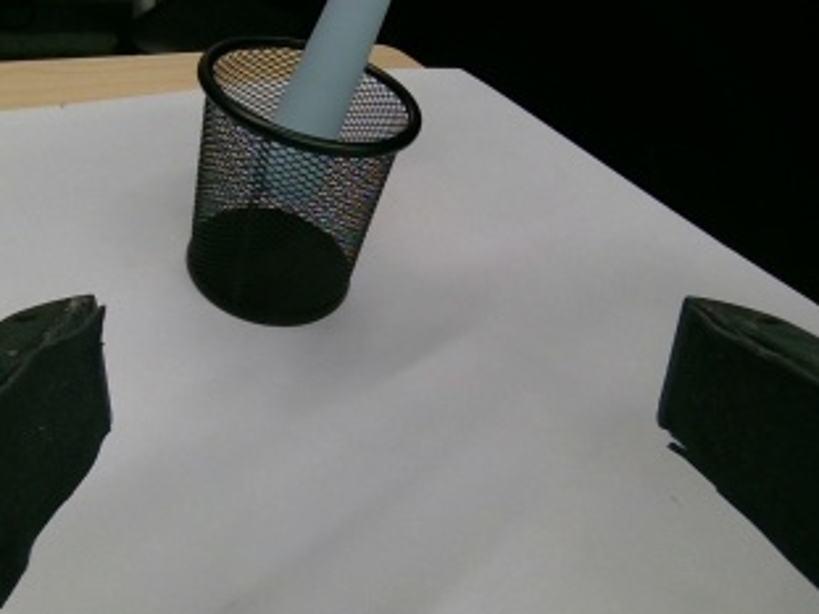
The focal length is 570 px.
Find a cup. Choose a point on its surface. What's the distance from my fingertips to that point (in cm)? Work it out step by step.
Where the fingertips would meet: at (398, 326), depth: about 11.2 cm
Cup: at (296, 198), depth: about 21.9 cm
Ahead = object depth - fingertip depth = 21.9 - 11.2 = 10.7 cm
Right of the fingertips: about -3.0 cm
Down from the fingertips: about -4.7 cm
Distance = sqrt(ahead^2 + right^2 + down^2) = sqrt(10.7^2 + (-3.0)^2 + (-4.7)^2) = 12.1 cm
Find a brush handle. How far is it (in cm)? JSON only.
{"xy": [335, 64], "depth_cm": 21.6}
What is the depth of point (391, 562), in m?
0.206
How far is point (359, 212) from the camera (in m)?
0.237
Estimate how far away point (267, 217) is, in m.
0.227
